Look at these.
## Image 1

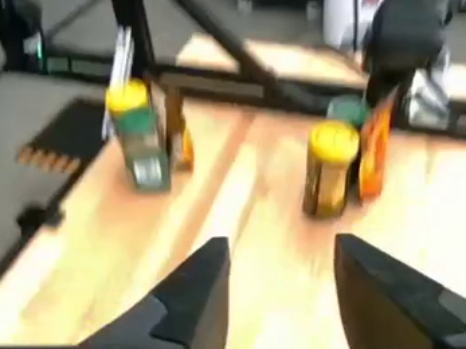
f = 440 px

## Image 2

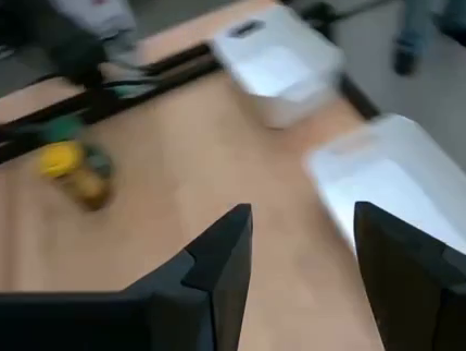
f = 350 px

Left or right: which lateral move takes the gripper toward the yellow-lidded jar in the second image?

left

